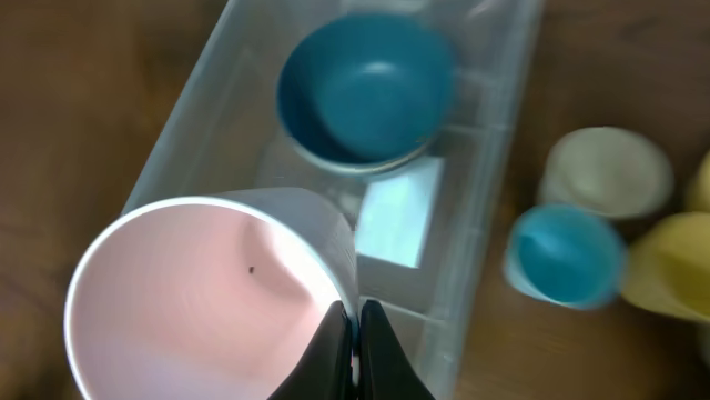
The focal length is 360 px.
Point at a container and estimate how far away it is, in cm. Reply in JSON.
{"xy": [607, 177], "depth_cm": 28.1}
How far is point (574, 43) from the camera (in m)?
0.404
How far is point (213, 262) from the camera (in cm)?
15.0
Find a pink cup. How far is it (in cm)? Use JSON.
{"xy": [213, 276], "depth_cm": 15.0}
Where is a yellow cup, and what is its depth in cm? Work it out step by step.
Location: (667, 285)
Endpoints: (665, 219), (665, 313)
Span in pixels = 313 - 219 = 94 px
Actual span ≈ 7.2 cm
Depth = focal length · actual span / span in pixels = 360 · 7.2 / 94 = 27.6 cm
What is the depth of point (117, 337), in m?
0.111
